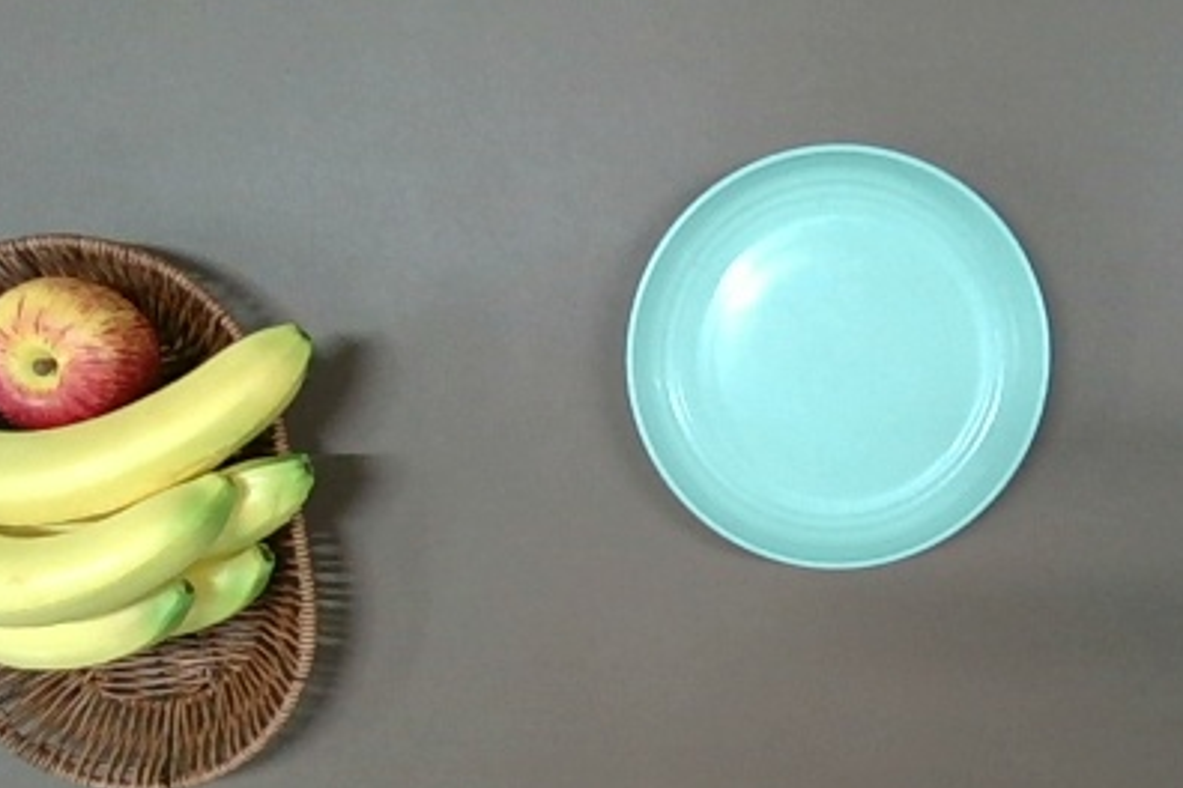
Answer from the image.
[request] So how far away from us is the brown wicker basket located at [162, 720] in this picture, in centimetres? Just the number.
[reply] 60.3
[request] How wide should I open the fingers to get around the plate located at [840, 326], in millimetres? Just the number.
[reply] 196
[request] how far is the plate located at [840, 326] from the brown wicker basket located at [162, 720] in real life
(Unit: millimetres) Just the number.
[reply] 407
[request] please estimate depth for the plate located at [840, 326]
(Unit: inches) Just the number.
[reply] 22.1
